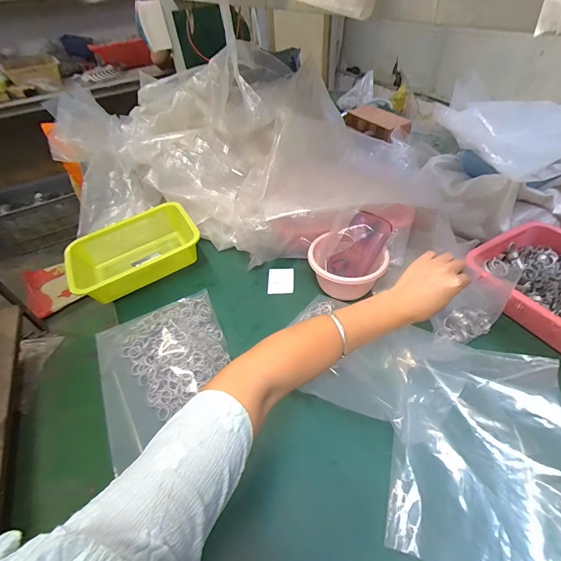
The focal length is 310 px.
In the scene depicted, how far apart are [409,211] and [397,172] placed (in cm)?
18.3

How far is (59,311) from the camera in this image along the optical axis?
171.2cm

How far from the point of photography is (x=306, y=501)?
0.41 m

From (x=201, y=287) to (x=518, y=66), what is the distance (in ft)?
7.16

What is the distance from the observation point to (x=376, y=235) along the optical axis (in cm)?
58.6

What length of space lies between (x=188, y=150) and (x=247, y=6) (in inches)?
25.84

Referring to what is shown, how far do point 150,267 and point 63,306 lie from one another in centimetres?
140.3

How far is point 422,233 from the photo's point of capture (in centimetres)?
68.5

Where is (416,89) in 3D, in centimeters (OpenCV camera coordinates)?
(95.6, -133.7, 219.6)

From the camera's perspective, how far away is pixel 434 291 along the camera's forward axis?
0.39 metres

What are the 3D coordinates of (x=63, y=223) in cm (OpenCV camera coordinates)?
(-151.3, -39.9, 218.2)

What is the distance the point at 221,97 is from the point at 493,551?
86.8cm

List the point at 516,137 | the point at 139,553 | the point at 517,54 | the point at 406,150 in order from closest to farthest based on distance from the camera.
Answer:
the point at 139,553
the point at 516,137
the point at 406,150
the point at 517,54

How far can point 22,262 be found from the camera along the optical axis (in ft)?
6.75

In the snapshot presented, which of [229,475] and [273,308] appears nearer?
[229,475]

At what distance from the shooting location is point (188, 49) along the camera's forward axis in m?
1.04

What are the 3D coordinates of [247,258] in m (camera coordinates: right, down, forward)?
(-0.077, -0.051, 0.722)

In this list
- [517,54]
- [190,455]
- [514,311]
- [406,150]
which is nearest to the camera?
[190,455]

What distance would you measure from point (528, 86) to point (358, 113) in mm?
1337

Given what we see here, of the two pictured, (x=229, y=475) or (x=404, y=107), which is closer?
(x=229, y=475)

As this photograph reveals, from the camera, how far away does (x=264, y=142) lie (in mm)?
720

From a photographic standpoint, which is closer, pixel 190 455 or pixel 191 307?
pixel 190 455

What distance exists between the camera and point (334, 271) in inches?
24.80
